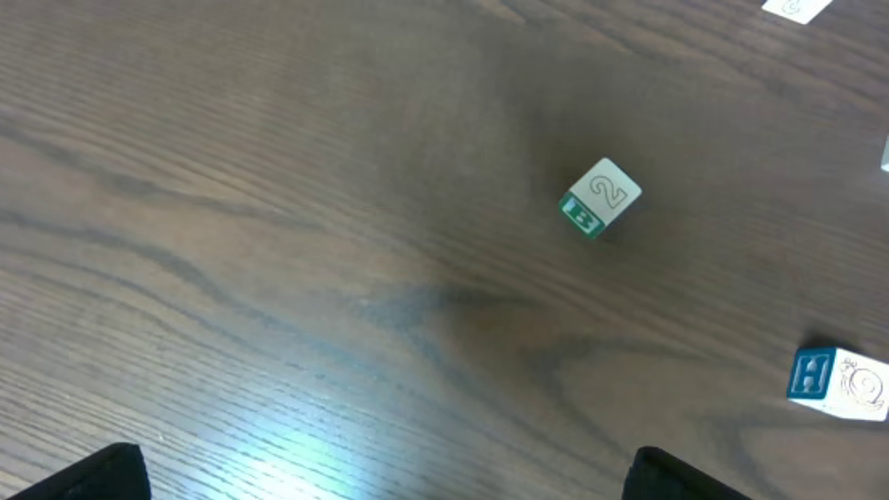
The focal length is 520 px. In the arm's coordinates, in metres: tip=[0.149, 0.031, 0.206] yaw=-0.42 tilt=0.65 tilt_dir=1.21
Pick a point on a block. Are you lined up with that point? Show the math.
Block: pixel (836, 379)
Where the gripper would land if lowered straight down: (392, 416)
Offset right in the image ≈ 0.233 m
Offset up in the image ≈ 0.022 m
Image right, in the arm's axes = (cos(yaw), sin(yaw)) = (cos(-0.42), sin(-0.42)) = (0.913, -0.408)
Image up, in the arm's axes = (-sin(yaw), cos(yaw)) = (0.408, 0.913)
Move = offset right · image right + offset up · image up = 0.233 · (0.913, -0.408) + 0.022 · (0.408, 0.913) = (0.222, -0.075) m
Target = tip + move = (0.149, 0.031) + (0.222, -0.075) = (0.371, -0.044) m
Length of the move = √(0.222² + (-0.075)²) = 0.234 m
Lined up (within 0.02 m)? 0.234 ≥ 0.02, so no
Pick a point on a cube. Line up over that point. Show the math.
Cube: pixel (606, 191)
Where the gripper would land if lowered straight down: (392, 416)
Offset right in the image ≈ 0.122 m
Offset up in the image ≈ 0.127 m
Image right, in the arm's axes = (cos(yaw), sin(yaw)) = (cos(-0.42), sin(-0.42)) = (0.913, -0.408)
Image up, in the arm's axes = (-sin(yaw), cos(yaw)) = (0.408, 0.913)
Move = offset right · image right + offset up · image up = 0.122 · (0.913, -0.408) + 0.127 · (0.408, 0.913) = (0.163, 0.066) m
Target = tip + move = (0.149, 0.031) + (0.163, 0.066) = (0.312, 0.097) m
Length of the move = √(0.163² + 0.066²) = 0.176 m
Lined up to begin with (within 0.02 m)? 0.176 ≥ 0.02, so no
